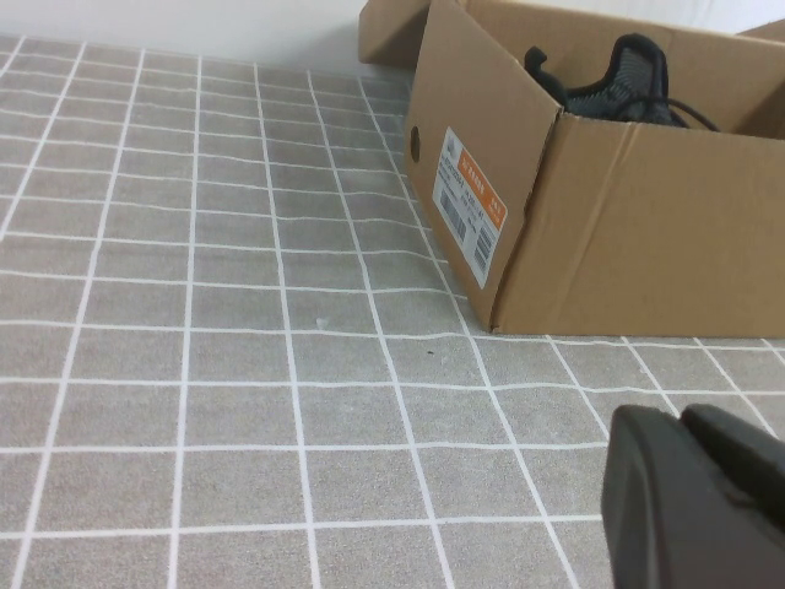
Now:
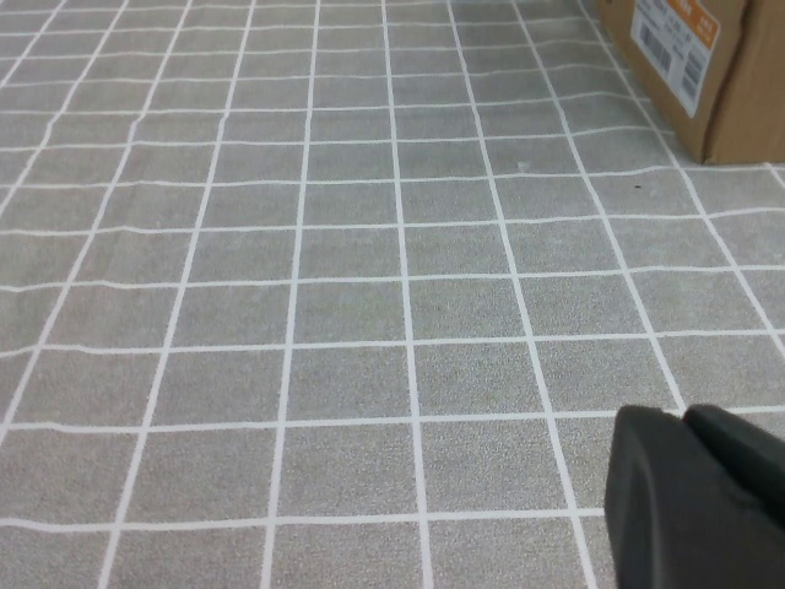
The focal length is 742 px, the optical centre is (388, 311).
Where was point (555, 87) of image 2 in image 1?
[360, 241]
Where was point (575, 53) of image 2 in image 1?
[382, 206]
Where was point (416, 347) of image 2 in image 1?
[182, 537]
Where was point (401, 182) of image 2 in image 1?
[191, 331]
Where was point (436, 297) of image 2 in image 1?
[212, 473]
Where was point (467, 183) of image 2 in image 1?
[263, 337]
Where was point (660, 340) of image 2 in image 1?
[441, 527]
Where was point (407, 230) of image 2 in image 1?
[191, 388]
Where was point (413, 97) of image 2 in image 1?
[217, 236]
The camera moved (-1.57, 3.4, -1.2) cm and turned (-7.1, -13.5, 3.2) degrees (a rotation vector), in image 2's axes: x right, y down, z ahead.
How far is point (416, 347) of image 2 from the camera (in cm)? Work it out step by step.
Match in image 1: (182, 537)
Lens distortion: small
Corrected for the turn = (182, 537) rotated by (7.1, 13.5, -3.2) degrees = (375, 439)
Parallax in y = 439 - 347 = 92 px
Pixels from centre = 439 - 311 = 128 px
Depth = (focal length · move down - pixels from centre · move ahead) / parallax = (742 · 3.4 - 128 · (-1.2)) / 92 = (2522.8 - (-153.6)) / 92 = 2676.4 / 92 = 29.1 cm
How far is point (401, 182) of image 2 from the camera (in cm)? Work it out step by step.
Match in image 1: (191, 331)
Lens distortion: small
Corrected for the turn = (191, 331) rotated by (7.1, 13.5, -3.2) degrees = (369, 245)
Parallax in y = 245 - 182 = 63 px
Pixels from centre = 245 - 311 = -66 px
Depth = (focal length · move down - pixels from centre · move ahead) / parallax = (742 · 3.4 - (-66) · (-1.2)) / 63 = (2522.8 - 79.2) / 63 = 2443.6 / 63 = 38.8 cm
